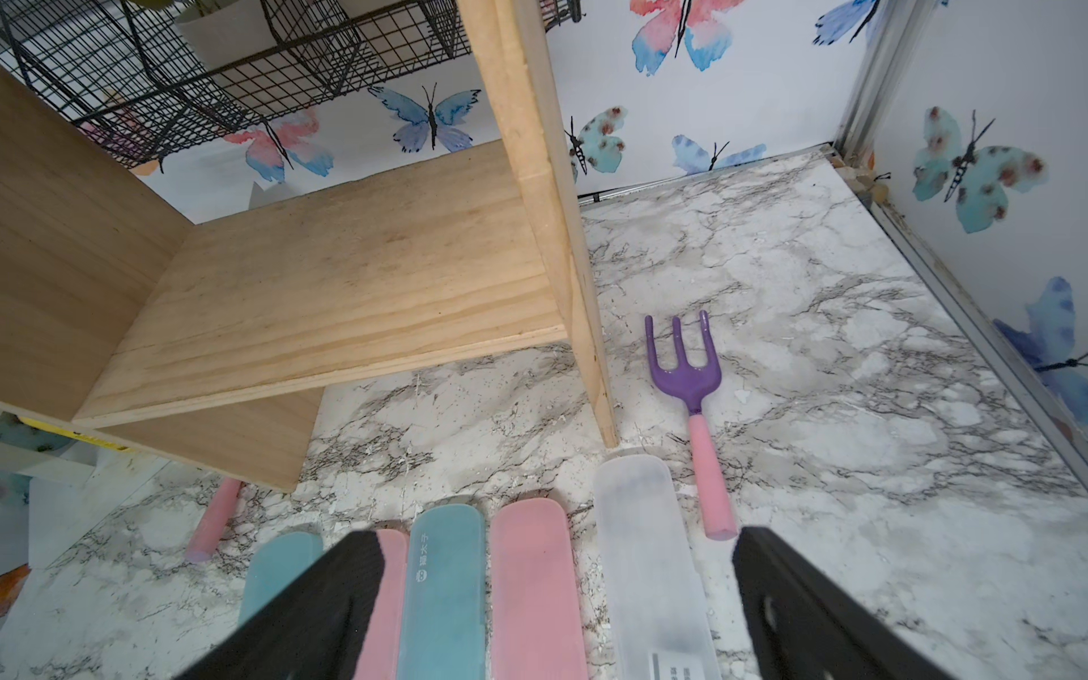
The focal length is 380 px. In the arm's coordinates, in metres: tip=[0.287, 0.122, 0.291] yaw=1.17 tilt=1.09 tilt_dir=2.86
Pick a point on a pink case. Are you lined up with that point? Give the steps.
Pink case: at (538, 645)
Spot straight below the gripper: (628, 606)
Offset right in the image ≈ -0.076 m
Offset up in the image ≈ -0.026 m
Image right, in the arm's axes = (cos(yaw), sin(yaw)) = (cos(1.17), sin(1.17)) = (0.390, 0.921)
Image up, in the arm's axes = (-sin(yaw), cos(yaw)) = (-0.921, 0.390)
Move = offset right * image right + offset up * image up = -0.076 * (0.390, 0.921) + (-0.026) * (-0.921, 0.390) = (-0.006, -0.080) m
Target = tip + move = (0.287, 0.122) + (-0.006, -0.080) = (0.281, 0.042) m
Distance to move = sqrt((-0.006)^2 + (-0.080)^2) = 0.080 m
Lined up (within 0.02 m)? 0.080 >= 0.02, so no
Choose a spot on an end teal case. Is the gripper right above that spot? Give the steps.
End teal case: at (443, 631)
Spot straight below the gripper: (628, 606)
Offset right in the image ≈ -0.163 m
Offset up in the image ≈ -0.019 m
Image right, in the arm's axes = (cos(yaw), sin(yaw)) = (cos(1.17), sin(1.17)) = (0.390, 0.921)
Image up, in the arm's axes = (-sin(yaw), cos(yaw)) = (-0.921, 0.390)
Move = offset right * image right + offset up * image up = -0.163 * (0.390, 0.921) + (-0.019) * (-0.921, 0.390) = (-0.046, -0.158) m
Target = tip + move = (0.287, 0.122) + (-0.046, -0.158) = (0.241, -0.036) m
Distance to move = sqrt((-0.046)^2 + (-0.158)^2) = 0.165 m
Lined up (within 0.02 m)? 0.165 >= 0.02, so no
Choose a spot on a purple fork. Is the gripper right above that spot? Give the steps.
Purple fork: at (685, 383)
Spot straight below the gripper: (628, 606)
Offset right in the image ≈ 0.080 m
Offset up in the image ≈ 0.184 m
Image right, in the arm's axes = (cos(yaw), sin(yaw)) = (cos(1.17), sin(1.17)) = (0.390, 0.921)
Image up, in the arm's axes = (-sin(yaw), cos(yaw)) = (-0.921, 0.390)
Move = offset right * image right + offset up * image up = 0.080 * (0.390, 0.921) + 0.184 * (-0.921, 0.390) = (-0.138, 0.145) m
Target = tip + move = (0.287, 0.122) + (-0.138, 0.145) = (0.149, 0.267) m
Distance to move = sqrt((-0.138)^2 + 0.145^2) = 0.200 m
Lined up (within 0.02 m)? 0.200 >= 0.02, so no
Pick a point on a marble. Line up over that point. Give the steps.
Marble: at (885, 457)
Spot straight below the gripper: (628, 606)
Offset right in the image ≈ 0.234 m
Offset up in the image ≈ 0.104 m
Image right, in the arm's axes = (cos(yaw), sin(yaw)) = (cos(1.17), sin(1.17)) = (0.390, 0.921)
Image up, in the arm's axes = (-sin(yaw), cos(yaw)) = (-0.921, 0.390)
Move = offset right * image right + offset up * image up = 0.234 * (0.390, 0.921) + 0.104 * (-0.921, 0.390) = (-0.005, 0.256) m
Target = tip + move = (0.287, 0.122) + (-0.005, 0.256) = (0.282, 0.378) m
Distance to move = sqrt((-0.005)^2 + 0.256^2) = 0.256 m
Already lined up (within 0.02 m)? 0.256 >= 0.02, so no
